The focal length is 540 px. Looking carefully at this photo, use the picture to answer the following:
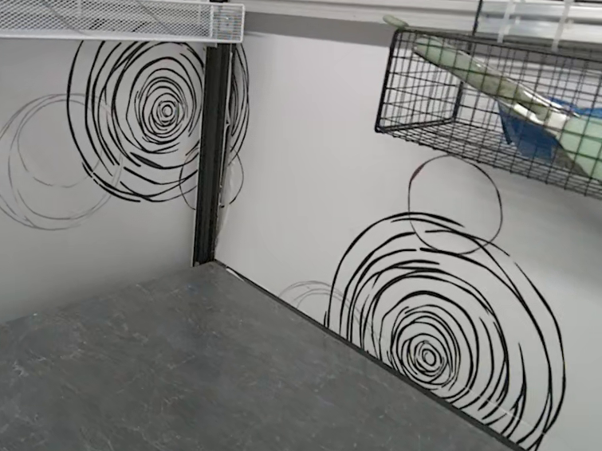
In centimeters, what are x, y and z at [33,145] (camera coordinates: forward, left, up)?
(69.8, 37.9, 10.6)

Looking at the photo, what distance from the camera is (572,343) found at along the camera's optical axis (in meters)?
0.631

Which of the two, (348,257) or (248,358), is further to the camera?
(348,257)

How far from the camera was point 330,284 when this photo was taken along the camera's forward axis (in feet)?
2.745

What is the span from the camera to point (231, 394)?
62.4 centimetres

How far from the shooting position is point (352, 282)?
80.9 centimetres

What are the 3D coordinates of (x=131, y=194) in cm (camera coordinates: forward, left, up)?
(84.5, 28.4, 4.9)

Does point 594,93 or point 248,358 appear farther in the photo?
point 248,358

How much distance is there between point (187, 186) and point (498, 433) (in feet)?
1.898

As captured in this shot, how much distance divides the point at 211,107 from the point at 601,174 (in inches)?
24.66

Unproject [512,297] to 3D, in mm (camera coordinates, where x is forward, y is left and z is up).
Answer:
(667, -234, -77)

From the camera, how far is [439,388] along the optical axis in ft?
2.417

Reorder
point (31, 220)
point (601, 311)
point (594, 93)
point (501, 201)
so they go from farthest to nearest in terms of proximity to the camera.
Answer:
point (31, 220) > point (501, 201) > point (601, 311) > point (594, 93)

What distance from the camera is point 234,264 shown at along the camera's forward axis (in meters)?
0.969

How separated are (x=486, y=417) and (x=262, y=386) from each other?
275mm

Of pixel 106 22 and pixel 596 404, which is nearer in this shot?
pixel 596 404

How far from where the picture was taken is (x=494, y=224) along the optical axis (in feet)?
2.191

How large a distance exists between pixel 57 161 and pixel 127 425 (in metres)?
0.382

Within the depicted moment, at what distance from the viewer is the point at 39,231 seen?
2.428ft

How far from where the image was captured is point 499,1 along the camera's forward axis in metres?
0.570

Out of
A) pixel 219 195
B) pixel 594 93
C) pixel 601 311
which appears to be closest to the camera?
pixel 594 93

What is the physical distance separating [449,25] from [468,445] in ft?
1.402

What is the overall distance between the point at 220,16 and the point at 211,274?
383 millimetres
